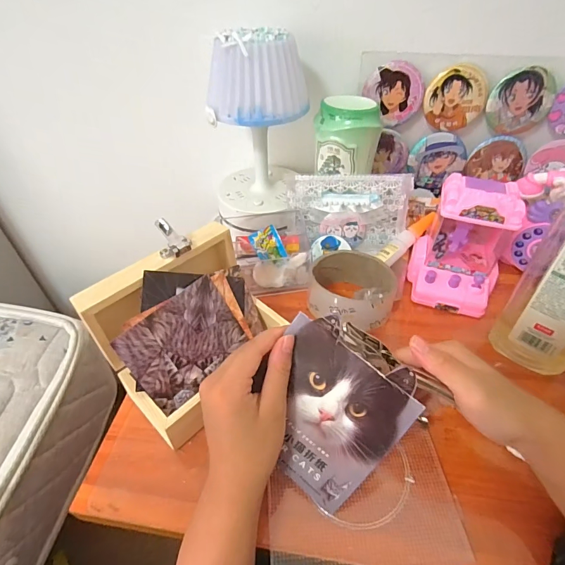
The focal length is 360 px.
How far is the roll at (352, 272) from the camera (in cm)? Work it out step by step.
Opposite edges: (308, 290), (397, 290)
Actual size ≈ 10.2 cm
Size in pixels = 397 − 308 = 89 px
Distance from the camera = focal length × actual size ÷ size in pixels = 360 × 10.2 ÷ 89 = 41.3 cm
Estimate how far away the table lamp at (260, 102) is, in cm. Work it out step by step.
Opposite edges: (244, 29), (244, 228)
Actual size ≈ 23.9 cm
Size in pixels = 228 − 29 = 199 px
Distance from the camera = focal length × actual size ÷ size in pixels = 360 × 23.9 ÷ 199 = 43.2 cm
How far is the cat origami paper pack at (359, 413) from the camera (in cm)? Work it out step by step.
Opposite edges: (286, 329), (409, 429)
Actual size ≈ 11.8 cm
Size in pixels = √((409 − 286)² + (429 − 329)²) = 159 px
Distance from the camera = focal length × actual size ÷ size in pixels = 360 × 11.8 ÷ 159 = 26.7 cm
